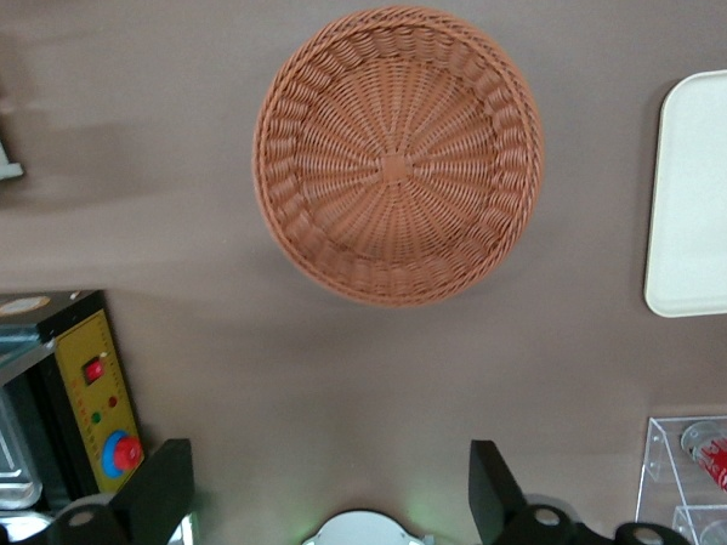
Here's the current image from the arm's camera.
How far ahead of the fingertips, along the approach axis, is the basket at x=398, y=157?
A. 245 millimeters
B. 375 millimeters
B
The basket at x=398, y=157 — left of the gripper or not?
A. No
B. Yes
A
